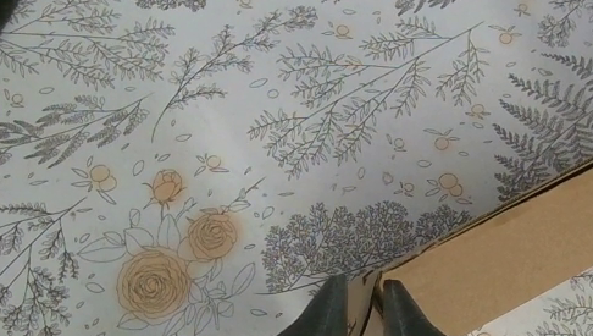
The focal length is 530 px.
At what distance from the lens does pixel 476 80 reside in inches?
13.00

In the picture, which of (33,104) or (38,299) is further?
(33,104)

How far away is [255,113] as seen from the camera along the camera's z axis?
0.33m

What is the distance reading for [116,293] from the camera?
0.30 m

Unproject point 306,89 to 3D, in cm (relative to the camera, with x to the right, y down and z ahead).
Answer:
(0.8, -4.7, 33.2)

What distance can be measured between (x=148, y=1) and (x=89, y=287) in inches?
7.01

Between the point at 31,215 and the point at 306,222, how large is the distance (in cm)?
15.2

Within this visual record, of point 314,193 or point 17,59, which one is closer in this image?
point 314,193

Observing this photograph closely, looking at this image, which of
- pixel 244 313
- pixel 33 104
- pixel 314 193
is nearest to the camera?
pixel 244 313

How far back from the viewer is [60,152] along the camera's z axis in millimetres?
325

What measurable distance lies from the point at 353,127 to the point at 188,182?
10.2cm

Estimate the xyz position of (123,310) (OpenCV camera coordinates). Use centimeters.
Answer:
(-9.2, 7.8, 29.4)

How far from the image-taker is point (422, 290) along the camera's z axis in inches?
6.22

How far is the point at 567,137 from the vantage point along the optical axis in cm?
31.5

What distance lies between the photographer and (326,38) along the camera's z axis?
34.3 centimetres

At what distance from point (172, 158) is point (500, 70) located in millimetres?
211

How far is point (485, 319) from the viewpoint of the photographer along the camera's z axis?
0.16 metres

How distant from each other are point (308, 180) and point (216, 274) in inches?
2.94

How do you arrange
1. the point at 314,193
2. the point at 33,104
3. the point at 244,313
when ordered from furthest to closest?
the point at 33,104
the point at 314,193
the point at 244,313

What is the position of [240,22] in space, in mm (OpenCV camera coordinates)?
(-33, -90, 348)

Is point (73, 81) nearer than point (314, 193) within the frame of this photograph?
No

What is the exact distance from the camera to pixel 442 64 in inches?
13.17

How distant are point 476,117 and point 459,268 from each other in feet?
0.61
